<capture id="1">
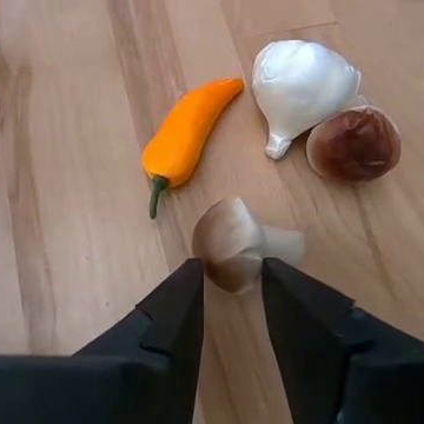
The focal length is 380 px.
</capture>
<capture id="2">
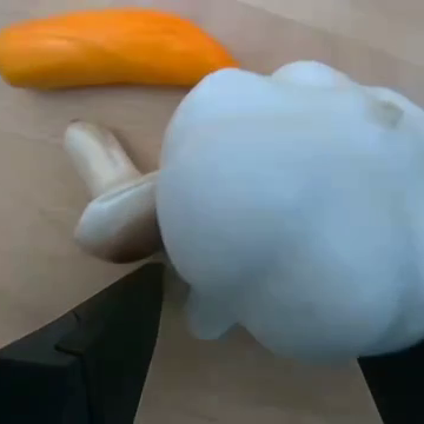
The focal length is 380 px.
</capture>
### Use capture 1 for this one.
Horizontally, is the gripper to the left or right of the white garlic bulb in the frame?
left

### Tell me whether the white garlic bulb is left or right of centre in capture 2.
right

